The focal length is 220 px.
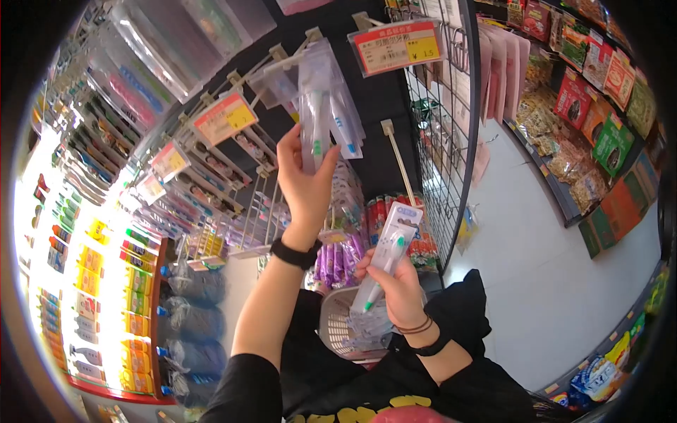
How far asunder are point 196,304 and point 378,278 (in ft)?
4.249

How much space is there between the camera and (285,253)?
0.912 ft

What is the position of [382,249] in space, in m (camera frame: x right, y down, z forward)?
(0.051, 0.053, 0.288)

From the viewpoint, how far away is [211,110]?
170 mm

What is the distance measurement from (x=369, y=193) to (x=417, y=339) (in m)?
0.668

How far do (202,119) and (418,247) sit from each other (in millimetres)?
656

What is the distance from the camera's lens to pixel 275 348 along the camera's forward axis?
0.258 metres

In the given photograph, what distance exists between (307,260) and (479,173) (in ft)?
1.158

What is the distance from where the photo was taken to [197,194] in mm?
358

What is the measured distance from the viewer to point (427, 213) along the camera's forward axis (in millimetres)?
772

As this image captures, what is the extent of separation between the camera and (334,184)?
1.689 ft

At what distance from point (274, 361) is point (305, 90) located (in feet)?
1.224

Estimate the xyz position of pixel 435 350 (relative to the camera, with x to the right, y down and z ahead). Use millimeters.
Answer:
(144, 220, 269)

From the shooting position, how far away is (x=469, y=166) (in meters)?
0.280

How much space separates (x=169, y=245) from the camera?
125.4cm

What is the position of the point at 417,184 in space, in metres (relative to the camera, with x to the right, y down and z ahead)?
(0.285, -0.105, 0.810)

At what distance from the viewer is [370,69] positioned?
15.6cm
